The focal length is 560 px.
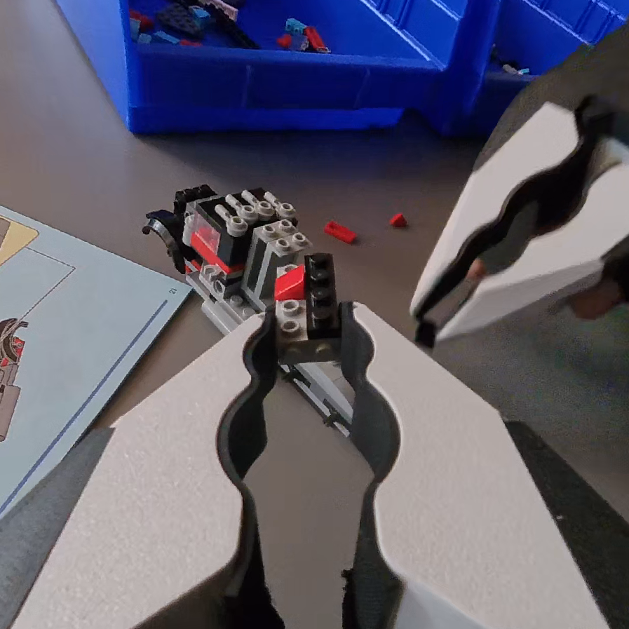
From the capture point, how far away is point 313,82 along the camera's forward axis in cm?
33.2

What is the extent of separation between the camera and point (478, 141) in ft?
1.460

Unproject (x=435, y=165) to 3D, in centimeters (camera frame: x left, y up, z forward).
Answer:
(-8.3, 9.9, 40.1)

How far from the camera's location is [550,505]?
3.06 inches

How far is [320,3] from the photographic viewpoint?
468mm

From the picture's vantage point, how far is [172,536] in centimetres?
7.2

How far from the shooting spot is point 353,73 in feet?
1.120

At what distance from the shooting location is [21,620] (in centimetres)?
6.1

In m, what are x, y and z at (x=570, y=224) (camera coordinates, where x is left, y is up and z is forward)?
(-0.096, 0.032, 0.217)

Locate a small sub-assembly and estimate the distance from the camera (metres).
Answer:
(309, 306), 0.143 metres

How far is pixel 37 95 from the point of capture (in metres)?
0.323
